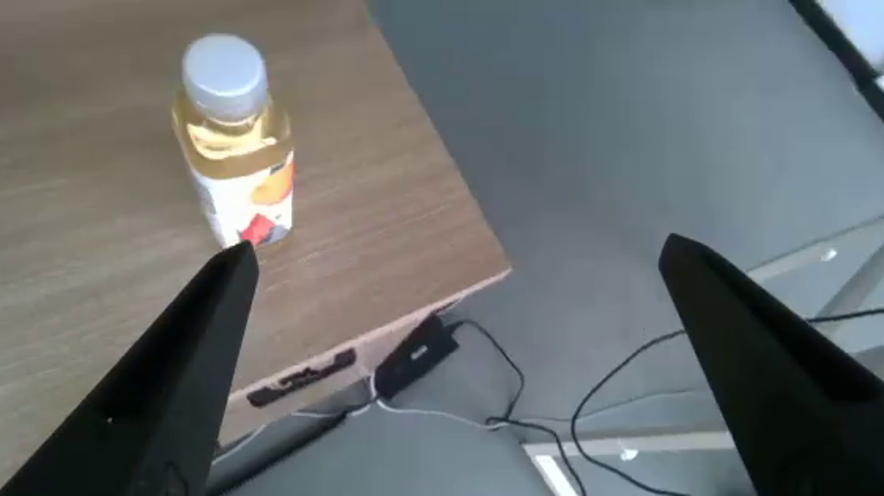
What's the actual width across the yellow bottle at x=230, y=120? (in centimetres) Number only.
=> 6.0
